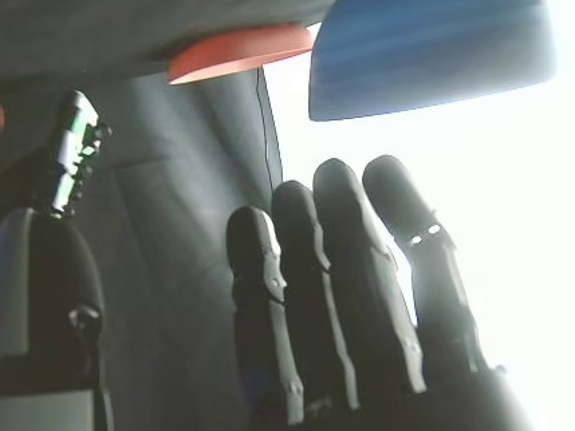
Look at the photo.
Along the camera's depth axis, how much farther is point (247, 192) than point (520, 28)? Round it. Tell me briefly. -> by 56 cm
What depth does the camera see point (417, 27) at? Round it. Answer in a sentence. -> It's roughly 19 cm from the lens.
How far is point (511, 72) from where the picture was taken? Round it. Tell me briefly. -> Approximately 19 cm.
Check whether the distance from the camera to point (501, 54) is below 30 cm. -> yes
Estimate how far point (247, 192) lies from point (501, 54) in the physical scene. Round it. Tell me briefly. -> Close to 58 cm.
Please give distance of point (417, 27) from point (511, 72). Round it. Tell me briefly. -> roughly 4 cm
